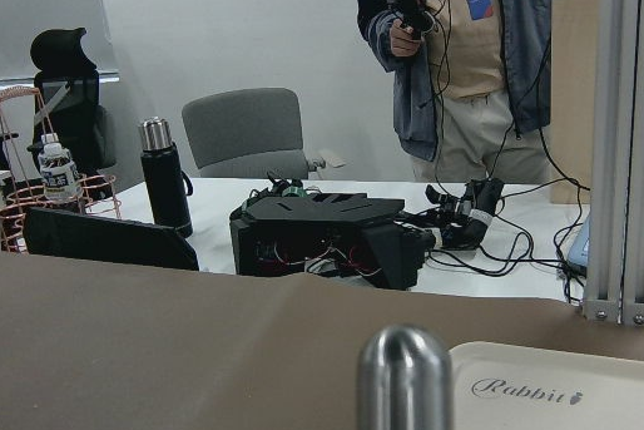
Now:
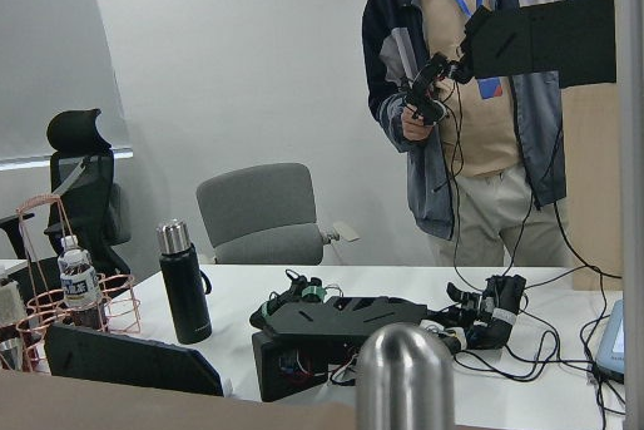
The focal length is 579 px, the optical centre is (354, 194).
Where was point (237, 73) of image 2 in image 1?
out of view
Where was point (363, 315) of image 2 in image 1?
[341, 206]
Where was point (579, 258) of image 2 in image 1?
[558, 171]
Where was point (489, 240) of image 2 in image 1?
[472, 165]
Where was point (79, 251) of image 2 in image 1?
[59, 145]
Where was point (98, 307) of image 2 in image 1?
[78, 202]
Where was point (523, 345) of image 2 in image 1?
[496, 246]
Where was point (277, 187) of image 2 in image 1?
[264, 111]
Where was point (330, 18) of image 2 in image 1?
out of view
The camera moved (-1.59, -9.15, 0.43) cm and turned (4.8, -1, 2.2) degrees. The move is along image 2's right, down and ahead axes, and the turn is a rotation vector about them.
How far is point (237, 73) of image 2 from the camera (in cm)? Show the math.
In image 1: out of view, so can't triangulate
Depth by eye: about 275.2 cm
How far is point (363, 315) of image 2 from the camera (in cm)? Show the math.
In image 1: (341, 206)
Lens distortion: small
With the camera's turn undone = (341, 206) rotated by (-4.8, 1, -2.2) degrees = (352, 255)
Shift in y = 255 - 315 = -60 px
Pixels from centre = 255 - 194 = 61 px
Depth = (focal length * move down - pixels from centre * move ahead) / shift = (579 * (-9.15) - 61 * 0.43) / (-60) = (-5297.85 - 26.23) / (-60) = -5324.08 / (-60) = 88.7 cm
